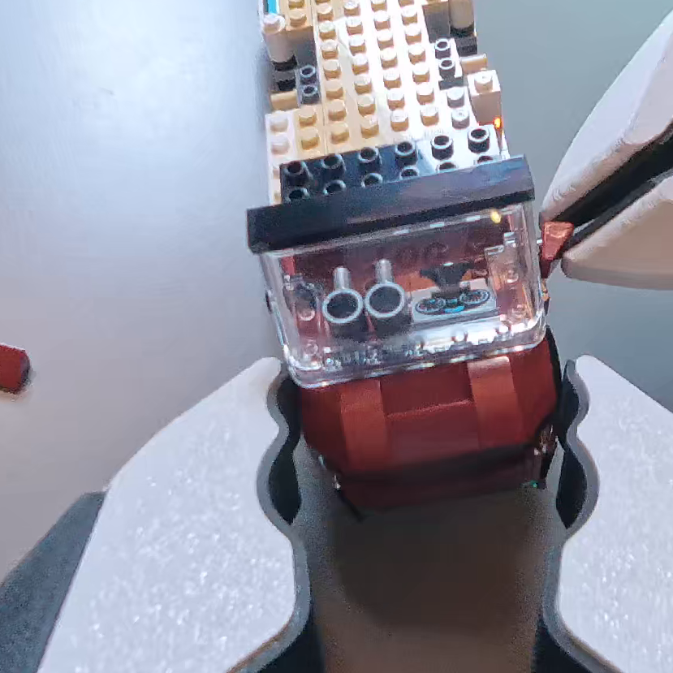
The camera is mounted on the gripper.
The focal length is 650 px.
Compute the depth of the surface at x=470, y=479 in camera coordinates. Give it in cm. Round it. Spell it out.
thirteen centimetres
Given the surface at x=650, y=169 and the surface at x=306, y=632, return the one farther from the camera.
the surface at x=650, y=169
Estimate the distance between the camera and the surface at x=357, y=260. Give it in cm. Round it. Spell it out.
twelve centimetres
